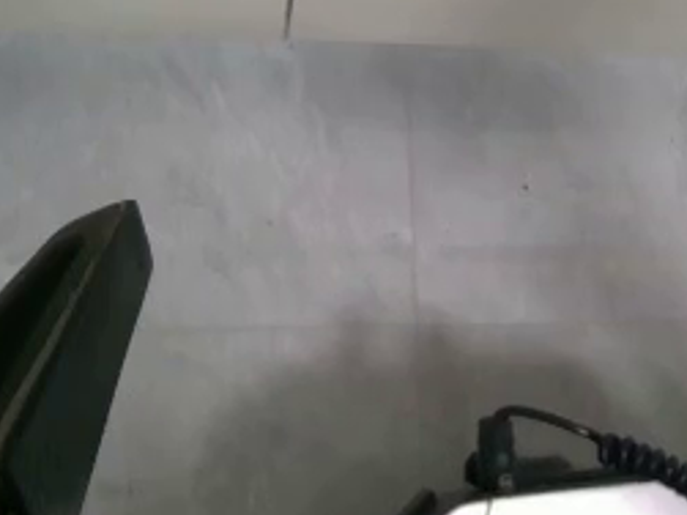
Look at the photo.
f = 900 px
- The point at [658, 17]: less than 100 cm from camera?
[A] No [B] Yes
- [B]
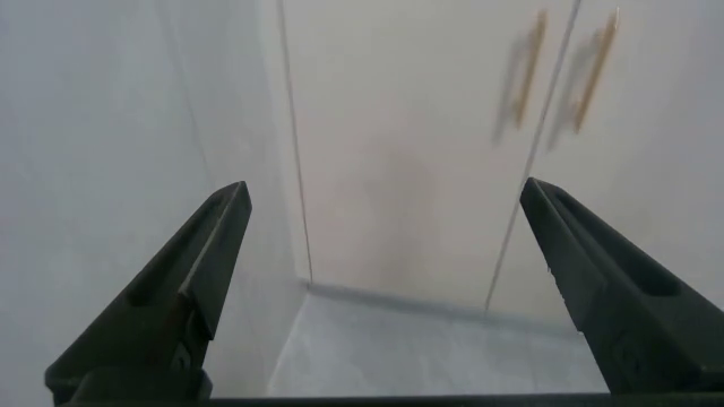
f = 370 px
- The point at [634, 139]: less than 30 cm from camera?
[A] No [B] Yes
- [A]
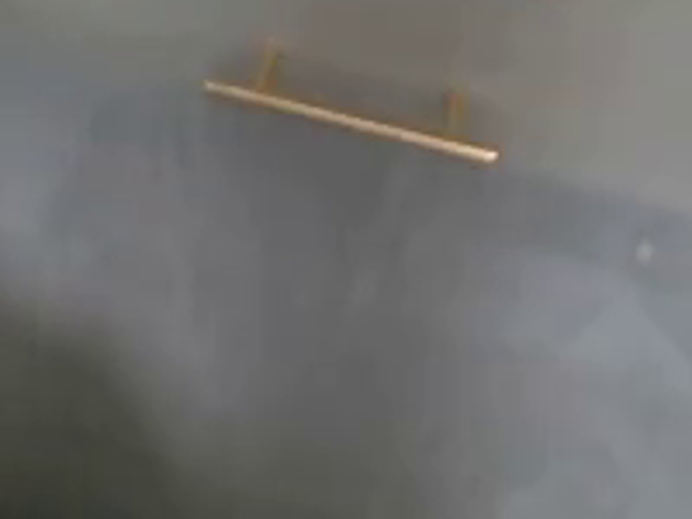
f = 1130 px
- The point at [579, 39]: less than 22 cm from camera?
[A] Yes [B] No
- [B]
